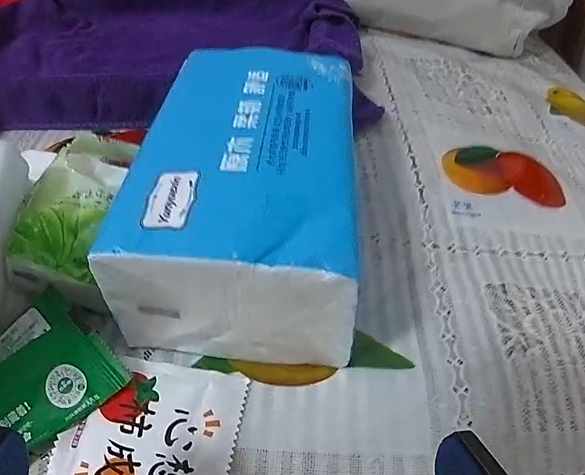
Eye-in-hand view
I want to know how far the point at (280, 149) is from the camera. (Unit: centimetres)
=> Roughly 17.7 centimetres.
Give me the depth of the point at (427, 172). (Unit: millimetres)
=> Roughly 269 millimetres.
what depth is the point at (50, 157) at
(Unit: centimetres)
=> Roughly 23.1 centimetres.
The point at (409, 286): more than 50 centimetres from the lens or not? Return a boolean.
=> False
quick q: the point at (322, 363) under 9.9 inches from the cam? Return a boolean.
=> True
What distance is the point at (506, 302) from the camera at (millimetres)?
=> Roughly 207 millimetres.
